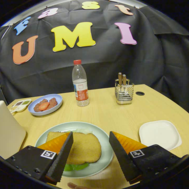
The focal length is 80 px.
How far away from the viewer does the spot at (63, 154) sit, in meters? 0.071 meters.
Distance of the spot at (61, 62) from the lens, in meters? 0.601 meters.
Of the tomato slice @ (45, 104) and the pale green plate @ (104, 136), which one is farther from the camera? The tomato slice.
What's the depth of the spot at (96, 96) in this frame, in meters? 0.499 meters.
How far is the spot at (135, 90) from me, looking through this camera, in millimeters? 538 millimeters.
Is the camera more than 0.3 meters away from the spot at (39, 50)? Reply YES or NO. YES.
